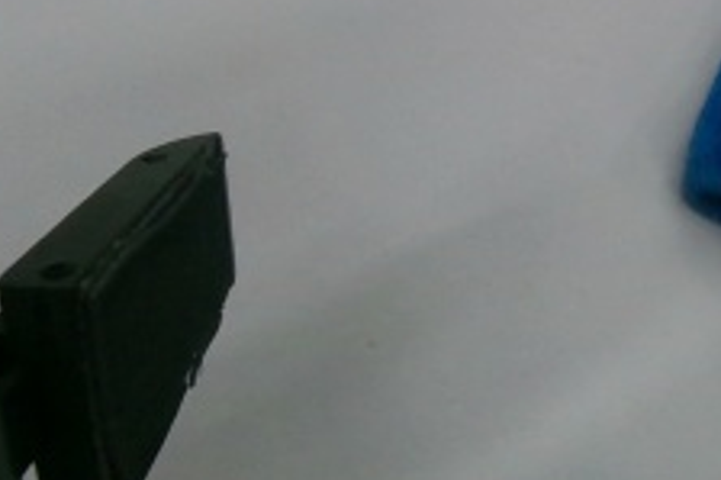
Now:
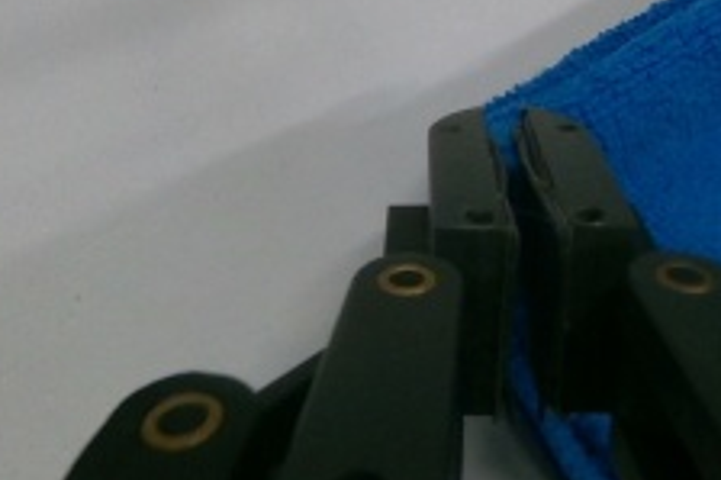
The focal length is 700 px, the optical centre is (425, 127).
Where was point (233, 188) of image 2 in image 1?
out of view
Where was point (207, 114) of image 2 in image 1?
out of view
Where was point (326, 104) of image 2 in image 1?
out of view
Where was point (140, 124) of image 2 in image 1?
out of view
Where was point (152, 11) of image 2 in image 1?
out of view
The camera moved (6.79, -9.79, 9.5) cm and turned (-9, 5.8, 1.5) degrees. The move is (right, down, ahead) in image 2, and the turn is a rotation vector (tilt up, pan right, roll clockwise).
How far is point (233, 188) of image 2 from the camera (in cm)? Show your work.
In image 1: out of view, so can't triangulate
Depth ≈ 11.5 cm
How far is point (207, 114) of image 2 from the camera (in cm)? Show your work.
In image 1: out of view, so can't triangulate
Depth ≈ 12.0 cm
